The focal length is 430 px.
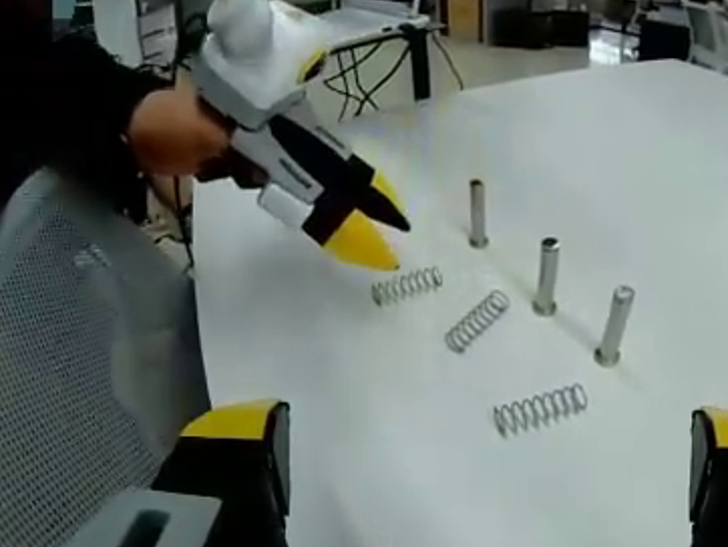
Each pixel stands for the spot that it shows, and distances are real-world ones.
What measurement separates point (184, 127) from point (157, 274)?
15.6 centimetres

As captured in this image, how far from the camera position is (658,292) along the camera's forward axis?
0.863 feet

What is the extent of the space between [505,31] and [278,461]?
4989 mm

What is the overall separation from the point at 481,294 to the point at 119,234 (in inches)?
11.92

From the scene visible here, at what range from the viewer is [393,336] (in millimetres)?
293

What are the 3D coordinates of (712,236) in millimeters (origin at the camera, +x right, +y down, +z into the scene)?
(313, -27, 292)

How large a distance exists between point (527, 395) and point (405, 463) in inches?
3.28

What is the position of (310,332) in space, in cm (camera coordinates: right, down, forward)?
(-4.0, 4.4, 31.3)

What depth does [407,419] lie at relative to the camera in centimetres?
24.1

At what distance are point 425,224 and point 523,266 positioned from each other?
0.107 meters

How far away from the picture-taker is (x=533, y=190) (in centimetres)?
40.3

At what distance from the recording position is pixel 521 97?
0.641 meters

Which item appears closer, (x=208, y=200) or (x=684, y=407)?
(x=684, y=407)

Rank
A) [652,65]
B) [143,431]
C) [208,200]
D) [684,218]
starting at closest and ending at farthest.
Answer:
[143,431] → [684,218] → [208,200] → [652,65]

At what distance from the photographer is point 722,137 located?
0.435 m

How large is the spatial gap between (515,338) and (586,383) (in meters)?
0.057

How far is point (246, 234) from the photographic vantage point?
437 mm

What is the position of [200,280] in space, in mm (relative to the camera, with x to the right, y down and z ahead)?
(-160, 10, 392)

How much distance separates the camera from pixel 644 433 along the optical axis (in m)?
0.190

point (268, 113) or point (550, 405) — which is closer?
point (550, 405)

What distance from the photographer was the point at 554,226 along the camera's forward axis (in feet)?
1.151

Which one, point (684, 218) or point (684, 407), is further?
point (684, 218)

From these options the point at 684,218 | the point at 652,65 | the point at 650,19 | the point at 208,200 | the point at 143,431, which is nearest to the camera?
the point at 143,431
